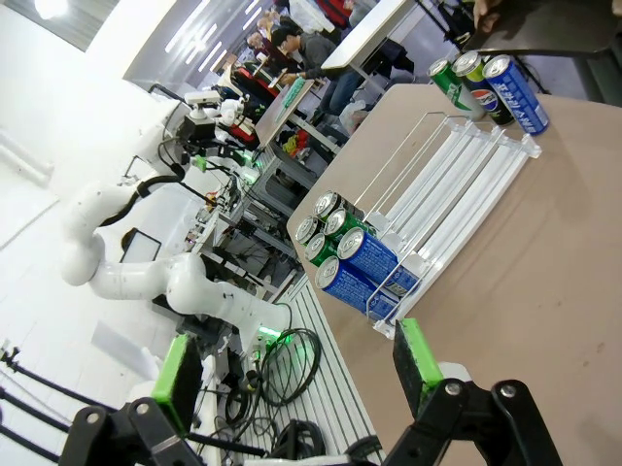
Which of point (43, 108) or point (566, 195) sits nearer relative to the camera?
point (566, 195)

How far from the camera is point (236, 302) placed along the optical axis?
1.004 meters

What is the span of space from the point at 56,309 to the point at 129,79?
2.801m

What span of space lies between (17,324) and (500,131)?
3.194 m

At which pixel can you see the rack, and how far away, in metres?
[457, 184], 0.568 metres

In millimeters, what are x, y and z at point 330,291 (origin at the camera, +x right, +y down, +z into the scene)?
(28, 70, 492)

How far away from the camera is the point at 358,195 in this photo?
0.859m

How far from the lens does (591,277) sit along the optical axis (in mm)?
304

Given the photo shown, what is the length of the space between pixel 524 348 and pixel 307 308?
0.764 meters

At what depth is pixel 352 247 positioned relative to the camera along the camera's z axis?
0.479m

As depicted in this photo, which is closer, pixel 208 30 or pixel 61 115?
pixel 61 115

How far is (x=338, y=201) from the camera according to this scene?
1.964 ft

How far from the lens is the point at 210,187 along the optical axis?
335.6 cm

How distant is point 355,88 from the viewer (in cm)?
289.2

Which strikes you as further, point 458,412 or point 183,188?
point 183,188

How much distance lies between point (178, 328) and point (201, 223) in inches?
60.67

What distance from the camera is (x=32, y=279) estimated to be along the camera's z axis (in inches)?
99.25

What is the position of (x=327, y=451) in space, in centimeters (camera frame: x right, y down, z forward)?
(3.5, 45.9, 67.8)
